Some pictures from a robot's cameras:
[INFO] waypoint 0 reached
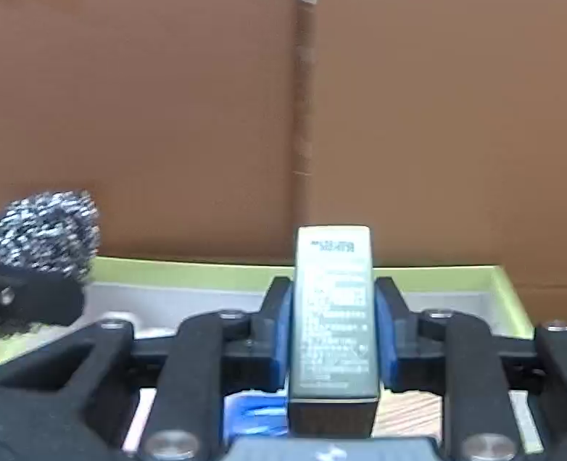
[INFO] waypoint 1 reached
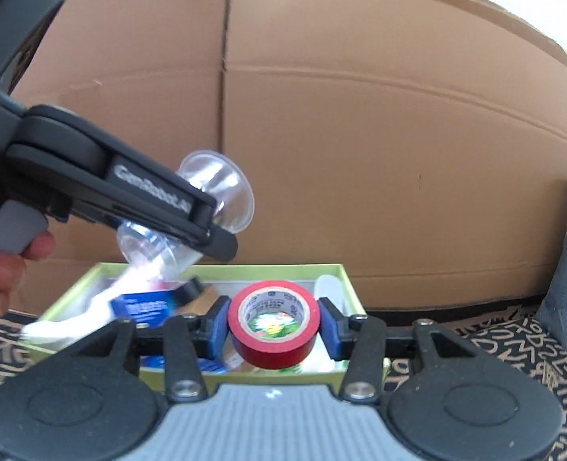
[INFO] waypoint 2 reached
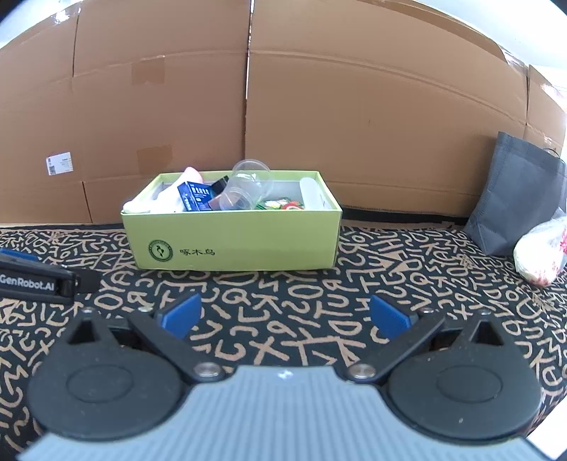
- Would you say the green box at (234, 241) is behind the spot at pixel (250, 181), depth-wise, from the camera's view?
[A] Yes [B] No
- B
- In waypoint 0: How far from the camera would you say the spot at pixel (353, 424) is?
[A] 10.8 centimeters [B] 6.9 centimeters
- A
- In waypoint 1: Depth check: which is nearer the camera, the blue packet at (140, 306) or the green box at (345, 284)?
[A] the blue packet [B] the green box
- A
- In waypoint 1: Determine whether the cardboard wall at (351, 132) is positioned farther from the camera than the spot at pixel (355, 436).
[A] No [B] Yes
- B
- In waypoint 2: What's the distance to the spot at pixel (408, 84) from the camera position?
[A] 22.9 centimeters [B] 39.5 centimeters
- B
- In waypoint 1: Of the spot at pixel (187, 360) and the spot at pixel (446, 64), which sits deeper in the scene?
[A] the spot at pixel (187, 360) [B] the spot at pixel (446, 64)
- B
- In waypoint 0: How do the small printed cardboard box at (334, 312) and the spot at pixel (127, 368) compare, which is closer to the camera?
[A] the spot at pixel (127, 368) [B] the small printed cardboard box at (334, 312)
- A
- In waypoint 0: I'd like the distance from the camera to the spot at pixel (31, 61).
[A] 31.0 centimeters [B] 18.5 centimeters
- A
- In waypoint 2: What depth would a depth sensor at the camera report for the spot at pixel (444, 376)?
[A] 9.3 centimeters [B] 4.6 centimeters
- B
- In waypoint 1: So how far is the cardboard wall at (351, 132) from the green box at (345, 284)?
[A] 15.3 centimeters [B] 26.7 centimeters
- A
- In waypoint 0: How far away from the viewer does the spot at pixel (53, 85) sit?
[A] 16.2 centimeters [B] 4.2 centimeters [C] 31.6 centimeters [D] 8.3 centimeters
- C
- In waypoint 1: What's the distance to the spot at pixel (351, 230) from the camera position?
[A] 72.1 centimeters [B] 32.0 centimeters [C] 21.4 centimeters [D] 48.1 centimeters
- B
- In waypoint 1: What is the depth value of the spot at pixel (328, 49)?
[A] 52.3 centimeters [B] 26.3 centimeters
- B
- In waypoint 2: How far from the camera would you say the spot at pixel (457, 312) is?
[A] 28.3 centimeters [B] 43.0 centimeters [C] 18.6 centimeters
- A
